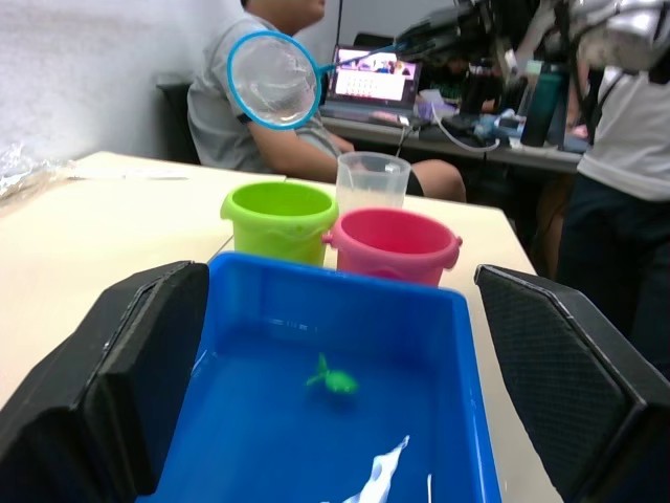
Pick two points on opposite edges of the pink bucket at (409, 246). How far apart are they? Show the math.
Real span ~ 11.2 cm
Edge pixels: (328, 233), (457, 254)
Span in pixels = sqrt((457 - 328)**2 + (254 - 233)**2) = 131 px
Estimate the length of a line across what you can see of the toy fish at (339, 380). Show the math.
Real span ~ 3.1 cm
Edge pixels: (318, 371), (356, 388)
Span in pixels = sqrt((356 - 318)**2 + (388 - 371)**2) = 42 px
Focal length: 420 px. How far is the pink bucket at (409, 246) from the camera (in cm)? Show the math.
Distance from the camera = focal length * real span / span in pixels = 420 * 11.2 / 131 = 35.9 cm
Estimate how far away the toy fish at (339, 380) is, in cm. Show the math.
Distance from the camera = focal length * real span / span in pixels = 420 * 3.1 / 42 = 31.0 cm
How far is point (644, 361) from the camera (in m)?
0.059
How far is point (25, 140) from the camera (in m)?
0.661
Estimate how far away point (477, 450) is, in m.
0.190
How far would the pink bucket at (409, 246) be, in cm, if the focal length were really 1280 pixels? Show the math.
Distance from the camera = focal length * real span / span in pixels = 1280 * 11.2 / 131 = 109.4 cm
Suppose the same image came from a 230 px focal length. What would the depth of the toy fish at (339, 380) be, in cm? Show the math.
Distance from the camera = focal length * real span / span in pixels = 230 * 3.1 / 42 = 17.0 cm
